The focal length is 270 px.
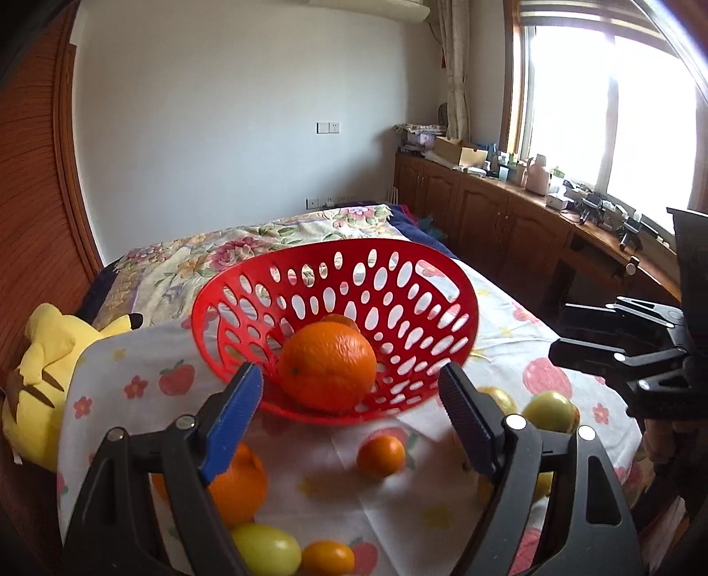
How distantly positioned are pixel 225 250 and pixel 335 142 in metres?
1.286

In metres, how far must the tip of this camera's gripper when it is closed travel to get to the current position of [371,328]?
0.197

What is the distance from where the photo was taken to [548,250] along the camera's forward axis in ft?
3.423

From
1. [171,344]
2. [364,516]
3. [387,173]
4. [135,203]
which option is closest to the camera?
[364,516]

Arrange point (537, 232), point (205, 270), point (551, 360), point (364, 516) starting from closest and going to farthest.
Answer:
point (551, 360) → point (364, 516) → point (205, 270) → point (537, 232)

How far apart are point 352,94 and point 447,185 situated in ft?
3.220

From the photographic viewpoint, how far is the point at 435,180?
1.694 meters

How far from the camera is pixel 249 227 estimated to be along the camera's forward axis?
117.1 centimetres

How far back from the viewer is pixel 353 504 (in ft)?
0.546

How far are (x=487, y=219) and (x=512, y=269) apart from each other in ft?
1.040

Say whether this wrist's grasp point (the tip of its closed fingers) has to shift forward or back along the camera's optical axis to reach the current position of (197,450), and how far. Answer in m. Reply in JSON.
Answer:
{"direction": "back", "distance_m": 0.070}

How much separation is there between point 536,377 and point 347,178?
6.700 ft

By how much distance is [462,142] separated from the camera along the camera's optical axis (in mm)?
1634

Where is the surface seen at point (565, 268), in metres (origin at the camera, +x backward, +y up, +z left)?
(-1.070, 0.132, -1.090)

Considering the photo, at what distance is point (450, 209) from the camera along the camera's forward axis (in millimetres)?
1646

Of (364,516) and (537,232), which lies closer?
(364,516)

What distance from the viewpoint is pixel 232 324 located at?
258 mm

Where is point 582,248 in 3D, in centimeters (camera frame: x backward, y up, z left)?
(-92.6, 21.3, -108.6)

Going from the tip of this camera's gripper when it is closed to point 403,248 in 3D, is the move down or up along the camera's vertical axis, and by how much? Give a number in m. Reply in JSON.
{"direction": "up", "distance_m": 0.087}

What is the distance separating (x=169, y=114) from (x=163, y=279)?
1.293m

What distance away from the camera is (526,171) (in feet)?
4.117

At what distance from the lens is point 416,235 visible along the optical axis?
120.2cm

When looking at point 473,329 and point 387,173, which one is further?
point 387,173

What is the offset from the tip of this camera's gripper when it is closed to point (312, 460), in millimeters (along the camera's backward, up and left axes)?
(-67, -106, 33)

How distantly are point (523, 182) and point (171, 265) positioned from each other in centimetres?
189.3

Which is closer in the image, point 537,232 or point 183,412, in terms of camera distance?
point 183,412

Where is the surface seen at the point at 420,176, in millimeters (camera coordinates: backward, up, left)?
(-1830, 868, -503)
